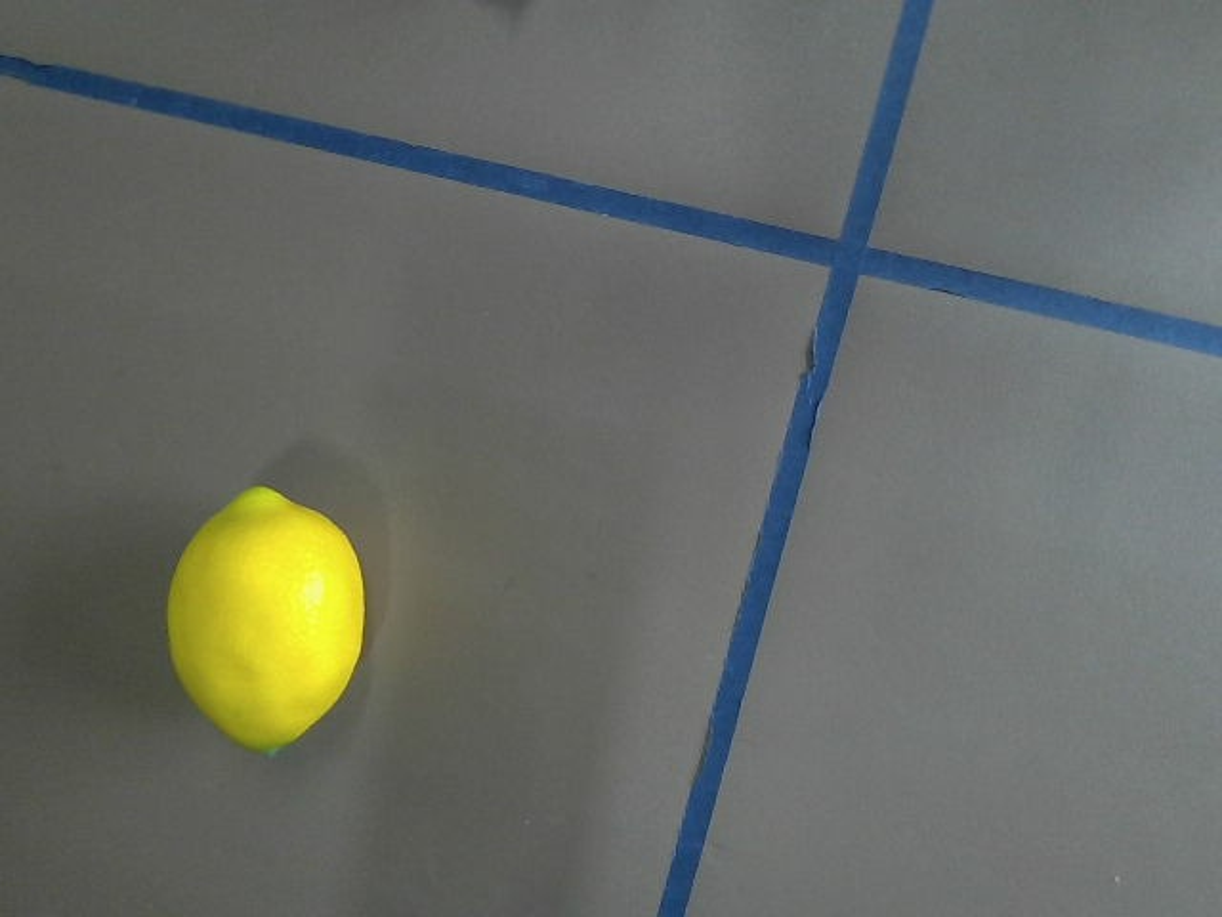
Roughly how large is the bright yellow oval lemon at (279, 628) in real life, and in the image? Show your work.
Real size ≈ 7.4 cm
Endpoints: (191, 540), (343, 691)
Size in pixels = √((343 − 191)² + (691 − 540)²) = 214 px
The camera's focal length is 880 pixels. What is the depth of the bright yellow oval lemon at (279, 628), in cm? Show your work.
Distance from the camera = focal length × real size / size in pixels = 880 × 7.4 / 214 = 30.4 cm
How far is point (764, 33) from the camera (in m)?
0.322
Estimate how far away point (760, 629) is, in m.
0.330
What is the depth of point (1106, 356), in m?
0.312
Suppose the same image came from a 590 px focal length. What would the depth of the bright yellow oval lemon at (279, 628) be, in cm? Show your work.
Distance from the camera = focal length × real size / size in pixels = 590 × 7.4 / 214 = 20.4 cm
